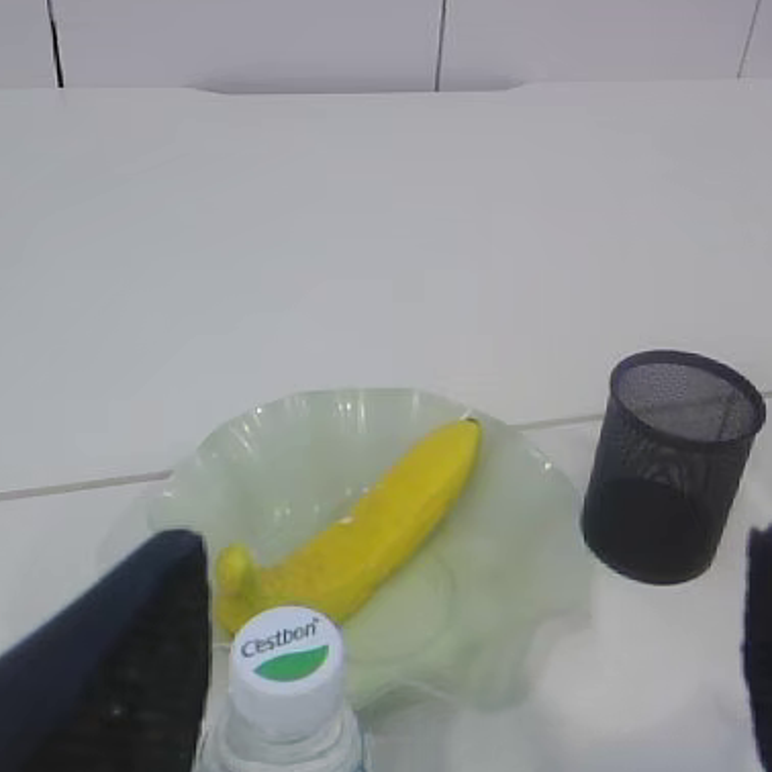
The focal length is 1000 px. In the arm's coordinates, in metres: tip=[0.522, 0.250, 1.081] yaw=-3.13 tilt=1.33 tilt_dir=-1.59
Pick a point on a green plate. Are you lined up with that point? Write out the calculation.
Green plate: pixel (499, 583)
Going straight down, the gripper lands: below the image
Error right in the image ≈ 0.063 m
Error up in the image ≈ 0.285 m
Image right, in the arm's axes = (cos(yaw), sin(yaw)) = (cos(-3.13), sin(-3.13)) = (-1.000, -0.012)
Image up, in the arm's axes = (-sin(yaw), cos(yaw)) = (0.012, -1.000)
Move = error right × image right + error up × image up = 0.063 × (-1.000, -0.012) + 0.285 × (0.012, -1.000) = (-0.060, -0.286) m
New position = tip + move = (0.522, 0.250) + (-0.060, -0.286) = (0.462, -0.036) m
Length of the move = √((-0.060)² + (-0.286)²) = 0.292 m
Lined up (within 0.02 m)? 0.292 ≥ 0.02, so no
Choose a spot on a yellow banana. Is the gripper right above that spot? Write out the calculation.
Yellow banana: pixel (380, 509)
Going straight down, the gripper lands: below the image
Error right in the image ≈ -0.005 m
Error up in the image ≈ 0.298 m
Image right, in the arm's axes = (cos(yaw), sin(yaw)) = (cos(-3.13), sin(-3.13)) = (-1.000, -0.012)
Image up, in the arm's axes = (-sin(yaw), cos(yaw)) = (0.012, -1.000)
Move = error right × image right + error up × image up = -0.005 × (-1.000, -0.012) + 0.298 × (0.012, -1.000) = (0.009, -0.298) m
New position = tip + move = (0.522, 0.250) + (0.009, -0.298) = (0.531, -0.048) m
Length of the move = √(0.009² + (-0.298)²) = 0.298 m
Lined up (within 0.02 m)? 0.298 ≥ 0.02, so no
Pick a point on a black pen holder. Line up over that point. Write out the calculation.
Black pen holder: pixel (672, 466)
Going straight down, the gripper lands: below the image
Error right in the image ≈ 0.140 m
Error up in the image ≈ 0.302 m
Image right, in the arm's axes = (cos(yaw), sin(yaw)) = (cos(-3.13), sin(-3.13)) = (-1.000, -0.012)
Image up, in the arm's axes = (-sin(yaw), cos(yaw)) = (0.012, -1.000)
Move = error right × image right + error up × image up = 0.140 × (-1.000, -0.012) + 0.302 × (0.012, -1.000) = (-0.136, -0.304) m
New position = tip + move = (0.522, 0.250) + (-0.136, -0.304) = (0.386, -0.054) m
Length of the move = √((-0.136)² + (-0.304)²) = 0.333 m
Lined up to begin with (within 0.02 m)? 0.333 ≥ 0.02, so no
